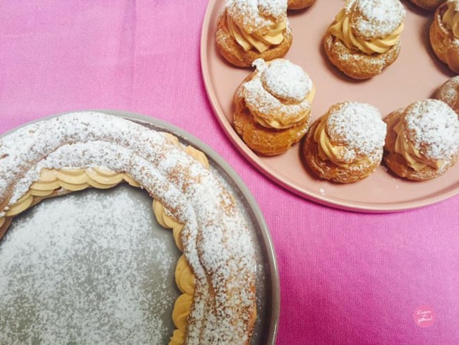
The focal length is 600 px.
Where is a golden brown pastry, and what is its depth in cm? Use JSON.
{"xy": [273, 106], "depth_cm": 38.1}
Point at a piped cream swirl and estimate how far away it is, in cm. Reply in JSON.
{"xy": [360, 42], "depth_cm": 41.7}
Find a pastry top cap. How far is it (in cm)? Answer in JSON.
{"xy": [356, 127], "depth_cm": 38.1}
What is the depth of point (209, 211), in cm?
35.5
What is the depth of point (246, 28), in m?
0.398
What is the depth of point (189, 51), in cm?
45.1
